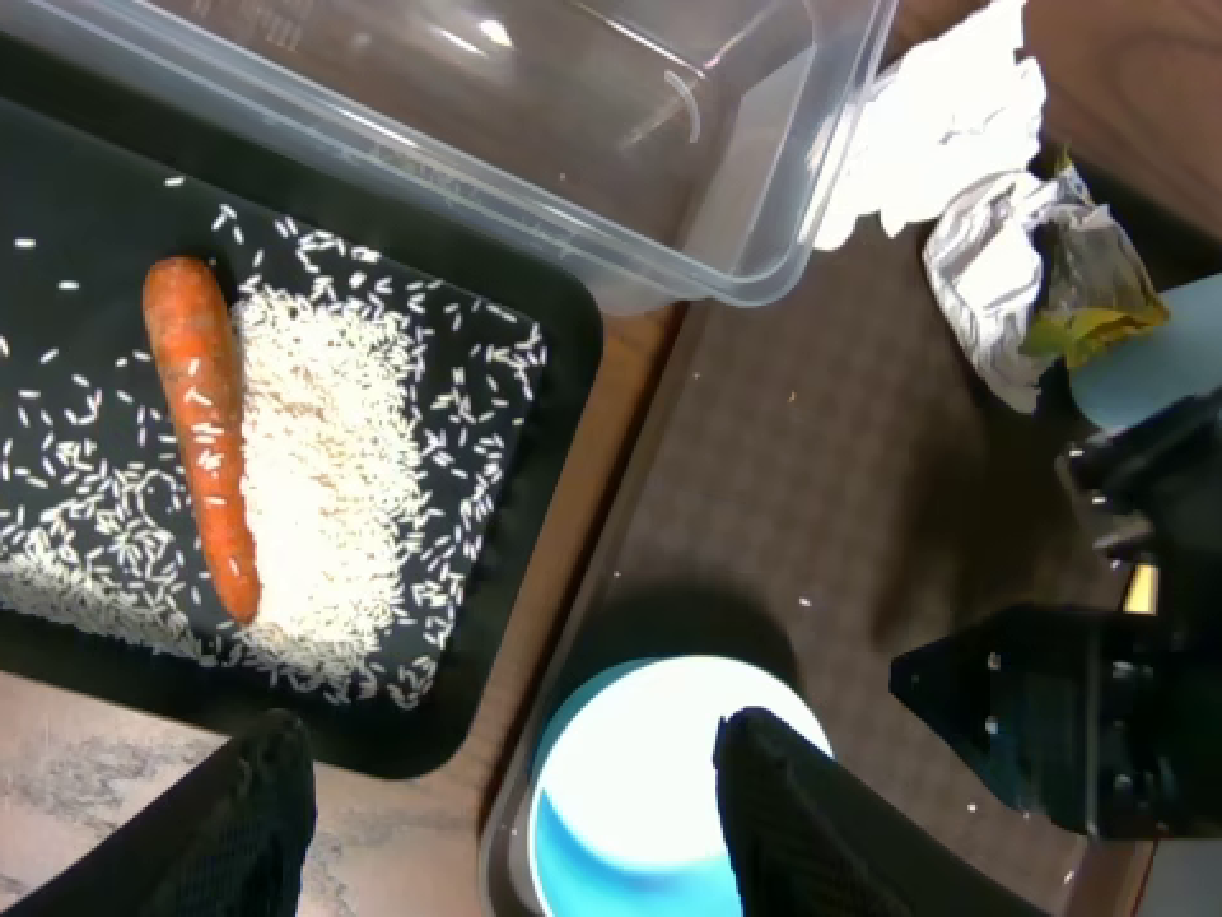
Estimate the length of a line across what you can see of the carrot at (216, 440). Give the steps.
Actual size ≈ 12.3 cm
Endpoints: (171, 258), (258, 604)
Apparent size = √((258 - 171)² + (604 - 258)²) = 357 px
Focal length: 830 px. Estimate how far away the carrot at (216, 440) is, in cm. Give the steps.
Distance from the camera = focal length × actual size / apparent size = 830 × 12.3 / 357 = 28.6 cm
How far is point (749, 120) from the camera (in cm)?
31.8
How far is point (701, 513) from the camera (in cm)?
34.5
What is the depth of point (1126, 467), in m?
0.264
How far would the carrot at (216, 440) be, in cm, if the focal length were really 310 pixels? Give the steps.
Distance from the camera = focal length × actual size / apparent size = 310 × 12.3 / 357 = 10.7 cm
